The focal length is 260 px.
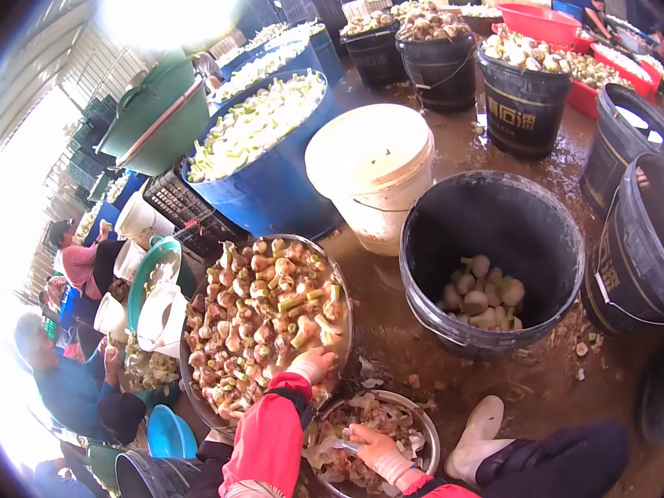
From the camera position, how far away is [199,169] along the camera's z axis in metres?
0.780

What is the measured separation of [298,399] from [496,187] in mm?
536

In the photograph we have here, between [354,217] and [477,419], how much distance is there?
0.627m

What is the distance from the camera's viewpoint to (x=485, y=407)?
17.91 inches

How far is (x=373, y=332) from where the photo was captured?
71.8 cm

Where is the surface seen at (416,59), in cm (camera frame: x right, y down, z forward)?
(34.2, -82.7, 84.8)

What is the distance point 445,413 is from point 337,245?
0.655m

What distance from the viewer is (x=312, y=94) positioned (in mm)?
709

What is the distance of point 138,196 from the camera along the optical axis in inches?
54.89

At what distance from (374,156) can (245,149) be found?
41.3 cm

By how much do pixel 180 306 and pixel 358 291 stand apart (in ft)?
2.053

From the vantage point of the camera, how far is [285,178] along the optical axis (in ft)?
2.357

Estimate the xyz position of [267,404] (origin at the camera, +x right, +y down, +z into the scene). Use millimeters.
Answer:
(-107, 244, 345)

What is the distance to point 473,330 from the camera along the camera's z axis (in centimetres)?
28.6

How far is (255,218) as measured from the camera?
819mm

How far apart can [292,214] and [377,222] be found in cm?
33.2

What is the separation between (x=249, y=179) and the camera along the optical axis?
66.6 cm

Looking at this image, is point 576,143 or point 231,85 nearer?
point 576,143

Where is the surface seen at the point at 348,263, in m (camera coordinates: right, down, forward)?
(0.058, 0.052, 0.894)

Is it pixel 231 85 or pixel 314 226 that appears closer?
pixel 314 226
